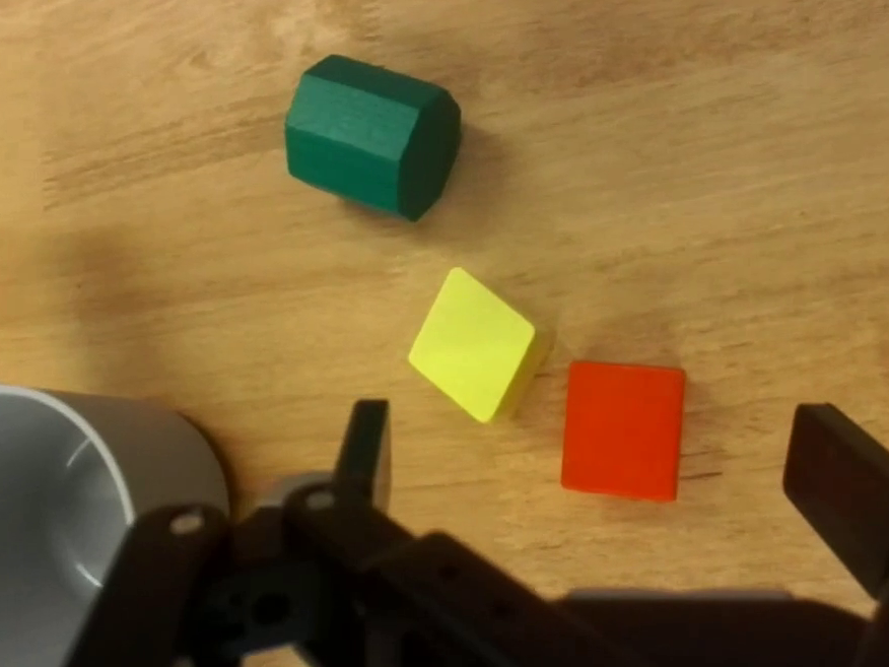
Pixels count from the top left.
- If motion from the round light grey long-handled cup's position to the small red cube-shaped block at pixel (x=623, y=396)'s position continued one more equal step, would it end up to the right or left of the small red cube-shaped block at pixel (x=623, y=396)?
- Right
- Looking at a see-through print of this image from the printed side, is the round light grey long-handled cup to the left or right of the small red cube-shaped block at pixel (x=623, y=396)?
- Left
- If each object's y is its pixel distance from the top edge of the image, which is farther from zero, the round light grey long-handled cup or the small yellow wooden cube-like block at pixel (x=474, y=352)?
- The round light grey long-handled cup
